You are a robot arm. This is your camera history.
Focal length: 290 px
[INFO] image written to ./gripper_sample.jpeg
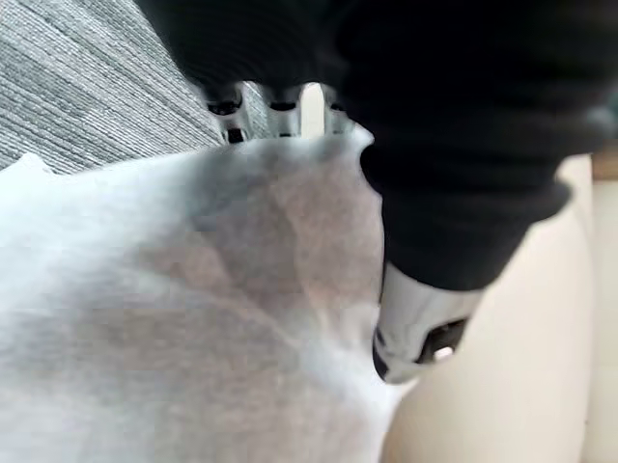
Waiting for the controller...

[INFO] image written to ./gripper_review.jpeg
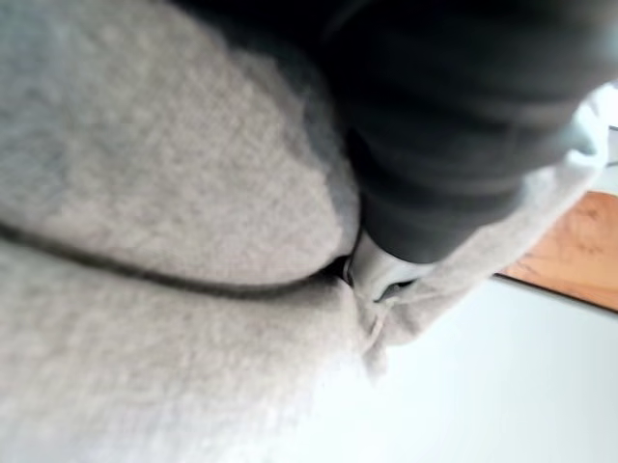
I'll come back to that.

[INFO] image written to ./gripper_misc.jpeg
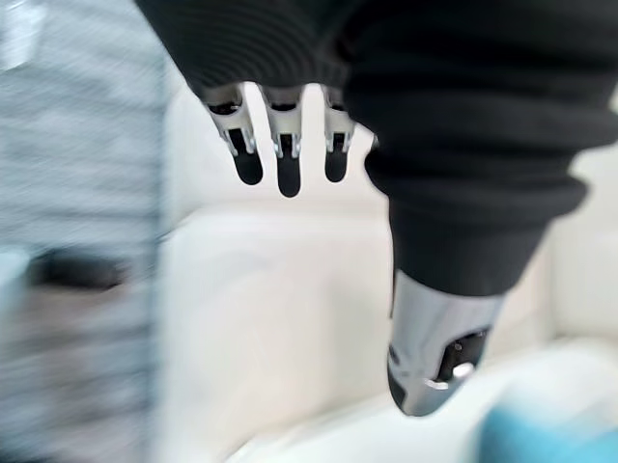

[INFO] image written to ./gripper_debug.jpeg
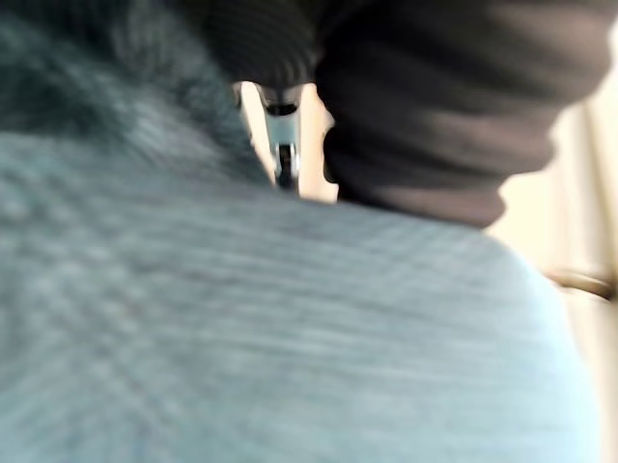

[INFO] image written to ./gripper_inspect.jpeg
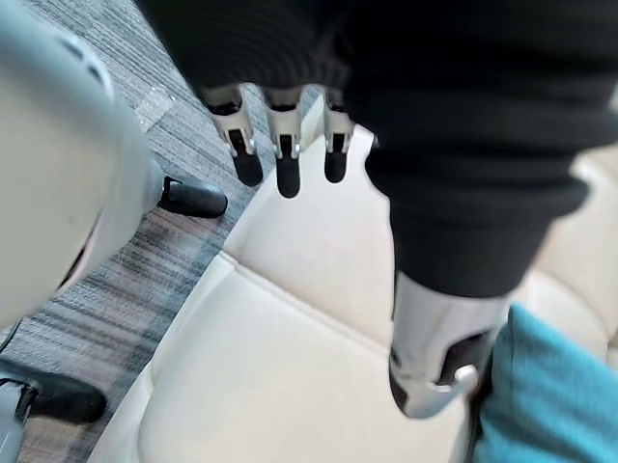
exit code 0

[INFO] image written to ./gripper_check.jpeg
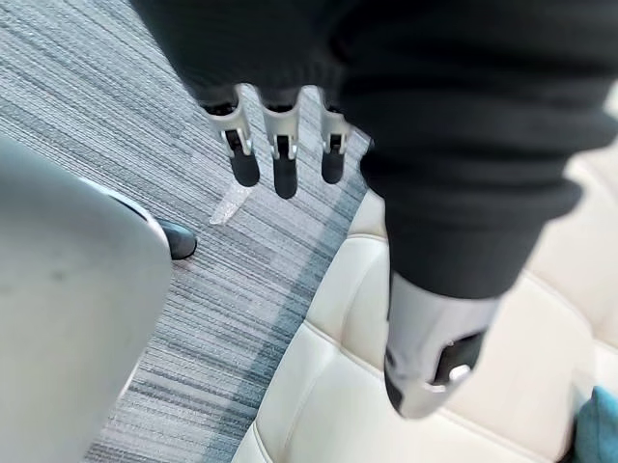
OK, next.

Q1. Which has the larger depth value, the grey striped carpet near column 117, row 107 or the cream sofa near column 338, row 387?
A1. Farther: the grey striped carpet

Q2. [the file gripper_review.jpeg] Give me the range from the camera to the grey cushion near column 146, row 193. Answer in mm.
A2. Somewhere near 60 mm.

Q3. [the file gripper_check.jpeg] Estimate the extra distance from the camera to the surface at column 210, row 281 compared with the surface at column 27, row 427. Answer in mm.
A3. It's 427 mm farther away.

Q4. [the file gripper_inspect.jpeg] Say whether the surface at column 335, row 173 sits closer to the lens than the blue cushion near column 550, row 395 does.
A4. yes

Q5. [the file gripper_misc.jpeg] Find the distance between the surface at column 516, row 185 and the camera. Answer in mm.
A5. About 48 mm.

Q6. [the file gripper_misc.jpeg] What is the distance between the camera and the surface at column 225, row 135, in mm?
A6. Looks like 148 mm.

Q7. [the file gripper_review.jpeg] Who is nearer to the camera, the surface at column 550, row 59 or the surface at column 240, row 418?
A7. I'd say the surface at column 550, row 59.

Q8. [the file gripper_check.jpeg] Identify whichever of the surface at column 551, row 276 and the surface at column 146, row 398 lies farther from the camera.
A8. That would be the surface at column 146, row 398.

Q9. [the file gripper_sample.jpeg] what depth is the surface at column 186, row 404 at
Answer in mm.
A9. The camera is 130 mm from the surface at column 186, row 404.

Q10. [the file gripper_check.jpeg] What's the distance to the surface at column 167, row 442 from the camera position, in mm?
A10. About 543 mm.

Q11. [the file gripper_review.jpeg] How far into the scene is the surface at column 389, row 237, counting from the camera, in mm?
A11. That's 76 mm.

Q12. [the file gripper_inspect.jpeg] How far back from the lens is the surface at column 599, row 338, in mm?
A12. The camera is 471 mm from the surface at column 599, row 338.

